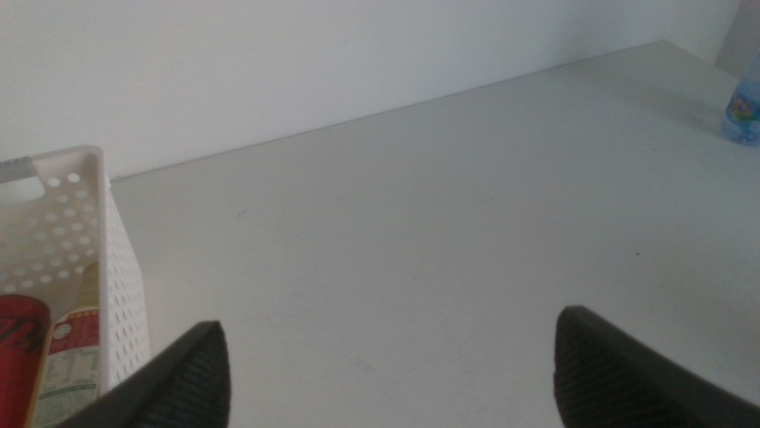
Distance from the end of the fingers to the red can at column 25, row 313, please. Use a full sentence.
The Euclidean distance from the gripper fingertips to the red can at column 25, row 313 is 42.1cm.

